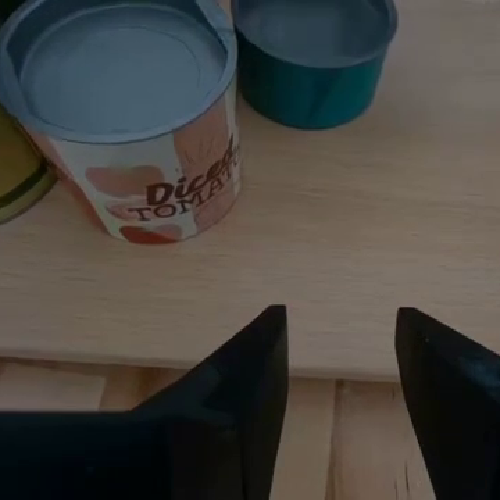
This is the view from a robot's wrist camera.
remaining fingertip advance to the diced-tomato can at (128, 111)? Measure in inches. 1.4 in.
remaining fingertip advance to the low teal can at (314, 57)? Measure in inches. 3.7 in.
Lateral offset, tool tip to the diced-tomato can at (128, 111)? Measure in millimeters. 61 mm to the left.
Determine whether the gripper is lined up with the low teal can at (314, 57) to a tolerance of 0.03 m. No.
